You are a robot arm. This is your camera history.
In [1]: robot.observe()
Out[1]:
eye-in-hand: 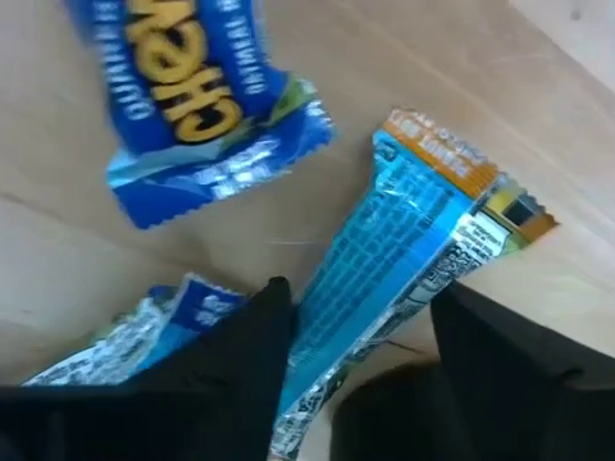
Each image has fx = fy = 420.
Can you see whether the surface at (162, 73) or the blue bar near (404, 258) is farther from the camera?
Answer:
the blue bar near (404, 258)
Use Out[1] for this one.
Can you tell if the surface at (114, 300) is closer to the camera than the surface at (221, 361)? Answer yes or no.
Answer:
no
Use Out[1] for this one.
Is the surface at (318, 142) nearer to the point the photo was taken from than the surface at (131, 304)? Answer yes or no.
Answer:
yes
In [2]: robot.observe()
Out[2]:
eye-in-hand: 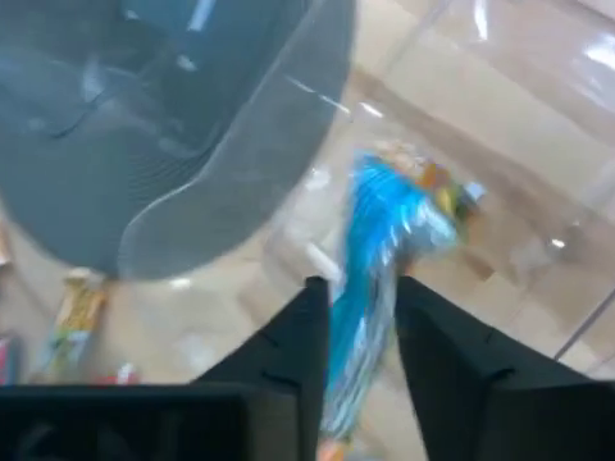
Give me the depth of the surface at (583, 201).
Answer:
about 8.4in
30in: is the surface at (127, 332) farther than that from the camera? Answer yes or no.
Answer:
no
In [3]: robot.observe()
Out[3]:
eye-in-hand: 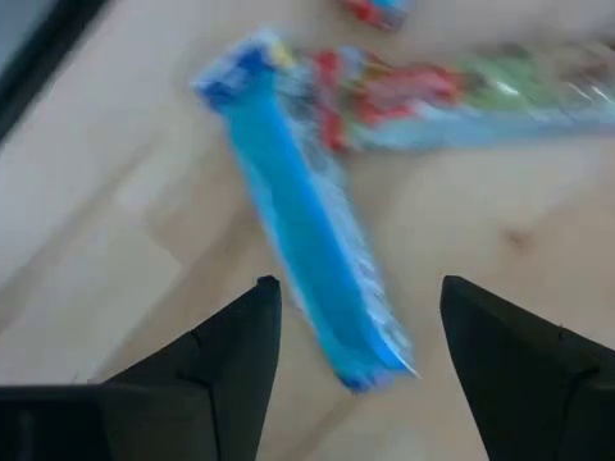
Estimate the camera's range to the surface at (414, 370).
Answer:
about 6.0in
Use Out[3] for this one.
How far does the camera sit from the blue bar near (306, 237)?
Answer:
about 5.5in
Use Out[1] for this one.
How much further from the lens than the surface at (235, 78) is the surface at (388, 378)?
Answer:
about 3.1in
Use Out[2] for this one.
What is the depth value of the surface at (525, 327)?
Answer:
about 8.7in
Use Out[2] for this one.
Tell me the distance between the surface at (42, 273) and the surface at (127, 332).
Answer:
about 4.1in
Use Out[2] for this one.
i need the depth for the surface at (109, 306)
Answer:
about 13.4in
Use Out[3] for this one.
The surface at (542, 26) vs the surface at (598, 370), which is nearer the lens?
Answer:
the surface at (598, 370)
